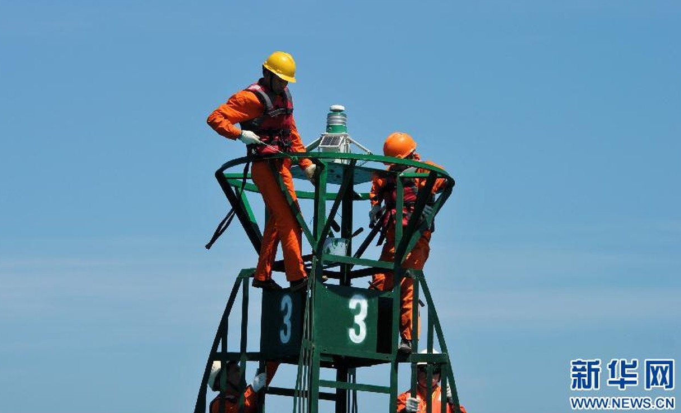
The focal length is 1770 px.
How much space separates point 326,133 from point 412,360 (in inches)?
174

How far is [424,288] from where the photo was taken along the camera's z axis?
3192cm

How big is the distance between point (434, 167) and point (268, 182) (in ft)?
9.72

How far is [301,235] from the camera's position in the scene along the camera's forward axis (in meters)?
31.5

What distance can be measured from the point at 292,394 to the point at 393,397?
2.00 meters

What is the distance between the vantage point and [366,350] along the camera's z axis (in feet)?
102

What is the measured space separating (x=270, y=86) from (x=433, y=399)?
22.8ft

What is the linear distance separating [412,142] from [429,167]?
1909 millimetres

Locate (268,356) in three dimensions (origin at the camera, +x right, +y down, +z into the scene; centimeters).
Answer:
(-129, 271, 3194)

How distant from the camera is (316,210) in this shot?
31311mm

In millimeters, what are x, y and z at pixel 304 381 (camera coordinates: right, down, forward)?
(-607, 2968, 30019)

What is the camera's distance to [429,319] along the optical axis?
31.8 meters

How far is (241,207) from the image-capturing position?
33.0 metres

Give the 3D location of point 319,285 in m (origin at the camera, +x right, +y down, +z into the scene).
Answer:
(-0.36, 1.37, 30.74)

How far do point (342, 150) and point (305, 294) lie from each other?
9.00 ft

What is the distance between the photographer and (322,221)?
102ft

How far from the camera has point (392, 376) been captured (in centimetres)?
3120

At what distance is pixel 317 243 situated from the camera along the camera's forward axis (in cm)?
3086
